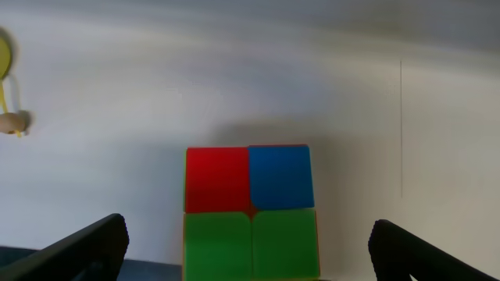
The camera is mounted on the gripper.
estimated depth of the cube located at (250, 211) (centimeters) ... 10
